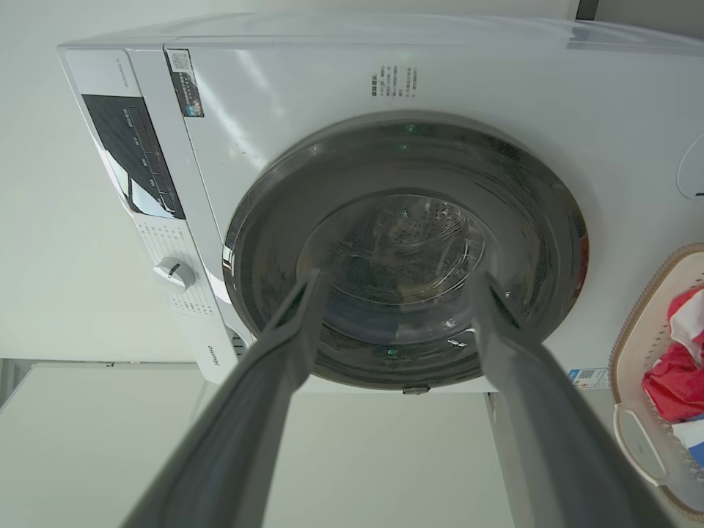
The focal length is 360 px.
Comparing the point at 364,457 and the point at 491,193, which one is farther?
the point at 364,457

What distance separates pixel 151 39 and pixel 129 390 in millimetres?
1446

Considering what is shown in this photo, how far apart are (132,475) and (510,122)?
1464 millimetres

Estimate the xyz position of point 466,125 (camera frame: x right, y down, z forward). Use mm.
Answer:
(113, -137, 347)

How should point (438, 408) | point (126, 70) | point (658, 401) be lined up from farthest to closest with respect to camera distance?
point (438, 408) → point (658, 401) → point (126, 70)

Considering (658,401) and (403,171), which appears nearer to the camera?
(403,171)

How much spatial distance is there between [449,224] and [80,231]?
1.236 meters

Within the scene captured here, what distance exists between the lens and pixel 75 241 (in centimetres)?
126.1

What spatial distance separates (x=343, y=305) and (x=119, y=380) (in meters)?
1.308

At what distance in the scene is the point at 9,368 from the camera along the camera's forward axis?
1.635 meters

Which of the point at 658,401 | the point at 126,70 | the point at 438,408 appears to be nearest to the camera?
the point at 126,70

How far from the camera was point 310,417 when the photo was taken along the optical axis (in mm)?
1394

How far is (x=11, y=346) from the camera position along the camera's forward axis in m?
1.660

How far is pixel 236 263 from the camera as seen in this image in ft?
1.536

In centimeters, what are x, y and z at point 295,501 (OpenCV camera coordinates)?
(-18.3, 76.5, 117.9)

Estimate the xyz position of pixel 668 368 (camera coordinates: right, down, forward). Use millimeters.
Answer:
(436, 146, 450)

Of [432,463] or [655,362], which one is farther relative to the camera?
[432,463]

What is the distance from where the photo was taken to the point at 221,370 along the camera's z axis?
70.8 cm

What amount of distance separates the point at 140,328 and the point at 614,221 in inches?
63.71

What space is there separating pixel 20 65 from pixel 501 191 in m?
1.201

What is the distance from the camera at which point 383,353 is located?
0.640 meters

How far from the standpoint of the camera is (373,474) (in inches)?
48.78

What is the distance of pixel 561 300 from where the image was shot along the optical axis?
47.9cm
